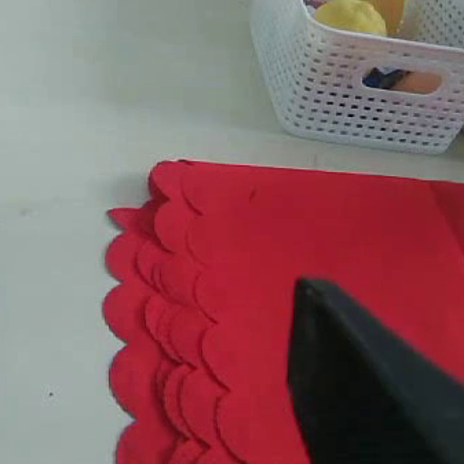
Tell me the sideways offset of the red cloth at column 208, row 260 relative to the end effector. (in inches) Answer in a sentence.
To line the gripper up with the red cloth, it needs to move 1.5 inches to the right.

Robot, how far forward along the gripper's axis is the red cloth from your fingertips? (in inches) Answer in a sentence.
The axial distance from the jaws to the red cloth is 8.7 inches.

